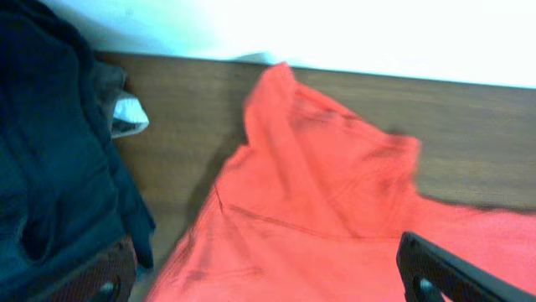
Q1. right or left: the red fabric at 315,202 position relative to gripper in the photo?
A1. right

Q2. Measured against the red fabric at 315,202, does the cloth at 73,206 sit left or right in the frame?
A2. left

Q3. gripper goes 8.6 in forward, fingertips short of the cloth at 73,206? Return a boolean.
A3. False

